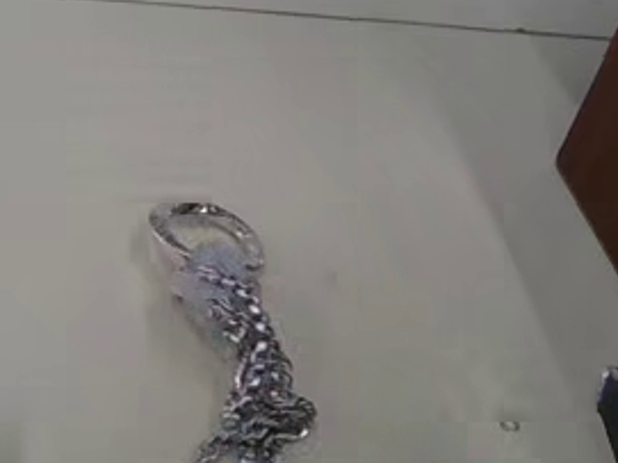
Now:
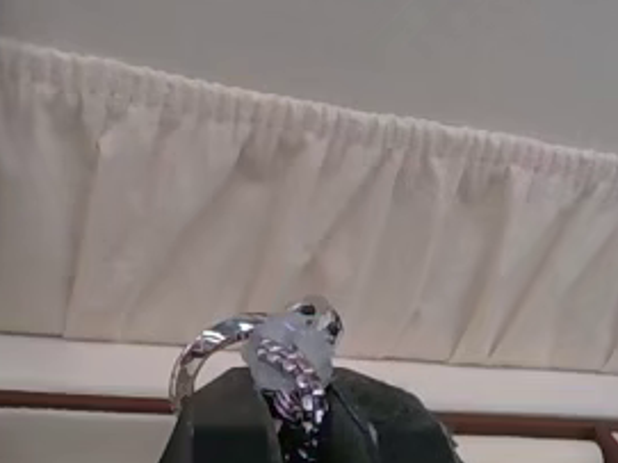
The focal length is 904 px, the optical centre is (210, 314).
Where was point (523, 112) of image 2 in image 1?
out of view
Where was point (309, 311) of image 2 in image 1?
moved
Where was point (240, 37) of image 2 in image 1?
out of view
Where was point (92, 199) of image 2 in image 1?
out of view
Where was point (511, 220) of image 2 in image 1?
out of view
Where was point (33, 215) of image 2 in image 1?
out of view
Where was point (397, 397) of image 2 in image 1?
on the gripper
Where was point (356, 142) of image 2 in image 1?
out of view
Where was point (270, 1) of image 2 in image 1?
out of view
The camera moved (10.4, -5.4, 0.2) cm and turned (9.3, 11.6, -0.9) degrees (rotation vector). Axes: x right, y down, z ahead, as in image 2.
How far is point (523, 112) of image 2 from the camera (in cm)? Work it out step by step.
Same point in image 1: out of view, so can't triangulate
Depth ≈ 19.9 cm
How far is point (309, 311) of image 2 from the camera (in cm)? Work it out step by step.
Same point in image 1: it moved, so can't triangulate
Depth ≈ 10.7 cm
